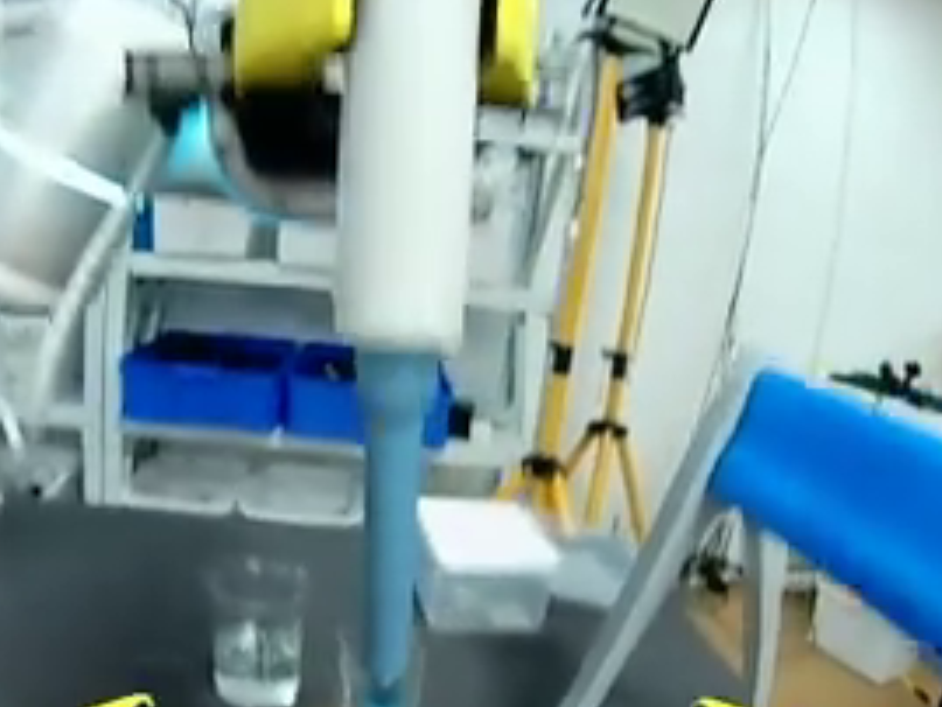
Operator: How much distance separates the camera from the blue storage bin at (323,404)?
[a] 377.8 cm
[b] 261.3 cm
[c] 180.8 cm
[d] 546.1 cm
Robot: c
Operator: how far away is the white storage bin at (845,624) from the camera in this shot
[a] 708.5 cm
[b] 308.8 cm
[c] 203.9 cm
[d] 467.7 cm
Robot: c
